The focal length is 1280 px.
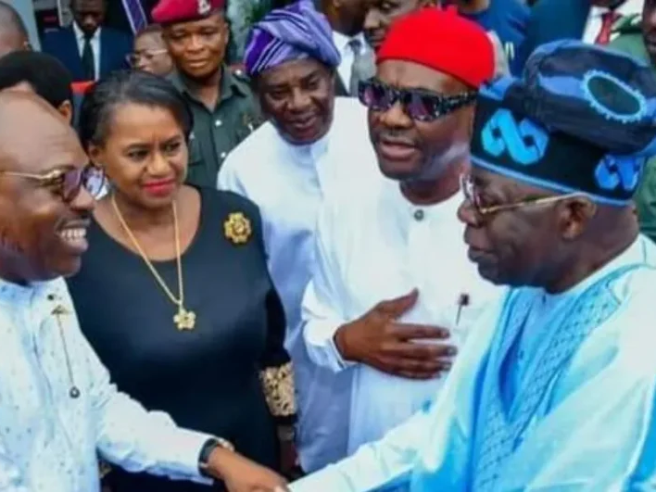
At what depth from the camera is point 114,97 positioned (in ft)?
11.2

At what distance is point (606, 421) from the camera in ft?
6.92

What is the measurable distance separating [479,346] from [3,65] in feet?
7.72

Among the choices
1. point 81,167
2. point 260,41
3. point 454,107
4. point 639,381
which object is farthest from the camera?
point 260,41

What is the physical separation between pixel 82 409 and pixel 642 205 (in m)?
1.75

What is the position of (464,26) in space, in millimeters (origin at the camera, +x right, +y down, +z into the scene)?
(352, -566, 3308)

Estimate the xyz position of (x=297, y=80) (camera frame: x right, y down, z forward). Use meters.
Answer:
(-0.09, -0.50, 3.88)

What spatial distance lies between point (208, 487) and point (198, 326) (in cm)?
44

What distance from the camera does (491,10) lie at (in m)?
5.86

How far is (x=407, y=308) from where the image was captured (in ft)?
10.7

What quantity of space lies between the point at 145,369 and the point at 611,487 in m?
1.50

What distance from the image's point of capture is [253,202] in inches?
148

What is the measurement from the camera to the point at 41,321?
261 centimetres

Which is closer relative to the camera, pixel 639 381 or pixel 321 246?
pixel 639 381

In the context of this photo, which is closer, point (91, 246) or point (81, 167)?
point (81, 167)

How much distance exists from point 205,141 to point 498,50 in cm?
142

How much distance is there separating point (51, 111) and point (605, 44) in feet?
9.14

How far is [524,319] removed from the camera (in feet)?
8.20

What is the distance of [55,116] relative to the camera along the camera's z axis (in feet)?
8.32

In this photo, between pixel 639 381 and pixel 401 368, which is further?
pixel 401 368

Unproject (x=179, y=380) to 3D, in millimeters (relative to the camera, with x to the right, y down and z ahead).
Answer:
(-386, 348, 3319)

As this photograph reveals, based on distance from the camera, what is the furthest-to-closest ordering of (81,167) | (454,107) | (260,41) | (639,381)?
(260,41), (454,107), (81,167), (639,381)

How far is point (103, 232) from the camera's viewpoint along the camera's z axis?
3407mm
